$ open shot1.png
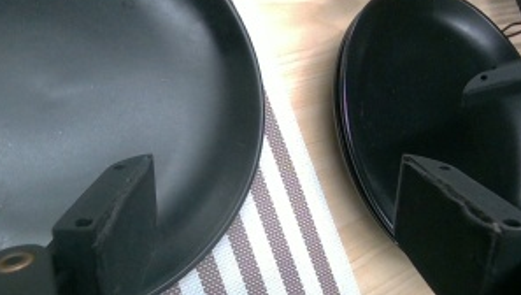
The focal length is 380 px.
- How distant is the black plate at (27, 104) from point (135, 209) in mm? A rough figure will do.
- 123 mm
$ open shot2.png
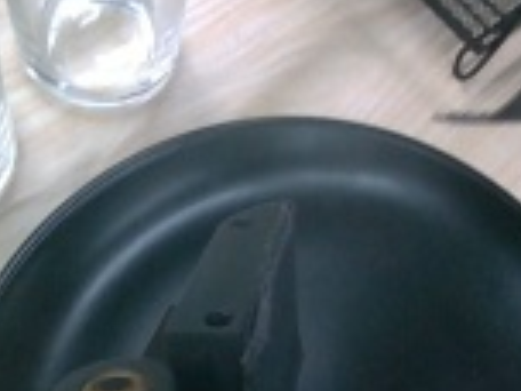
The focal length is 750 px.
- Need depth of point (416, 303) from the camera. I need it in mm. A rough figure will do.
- 257 mm
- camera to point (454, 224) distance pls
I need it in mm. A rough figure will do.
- 262 mm
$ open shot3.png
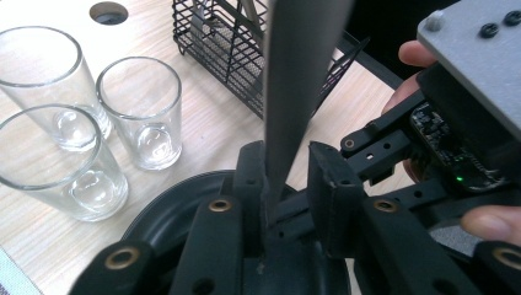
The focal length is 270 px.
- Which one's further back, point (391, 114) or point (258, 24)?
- point (258, 24)
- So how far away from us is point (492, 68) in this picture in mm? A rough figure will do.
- 82 mm
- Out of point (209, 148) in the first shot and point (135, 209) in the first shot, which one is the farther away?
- point (209, 148) in the first shot
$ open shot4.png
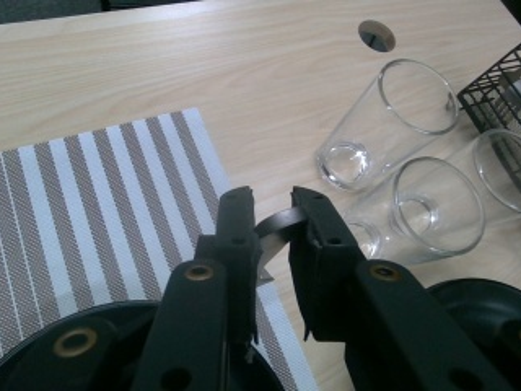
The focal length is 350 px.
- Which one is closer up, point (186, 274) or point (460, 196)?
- point (186, 274)
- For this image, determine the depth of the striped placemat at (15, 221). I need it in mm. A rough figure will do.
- 245 mm
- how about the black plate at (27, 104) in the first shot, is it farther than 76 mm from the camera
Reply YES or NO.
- YES
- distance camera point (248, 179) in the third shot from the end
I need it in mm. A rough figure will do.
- 255 mm
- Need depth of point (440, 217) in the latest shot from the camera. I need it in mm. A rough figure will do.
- 256 mm
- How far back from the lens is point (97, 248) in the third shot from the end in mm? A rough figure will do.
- 233 mm
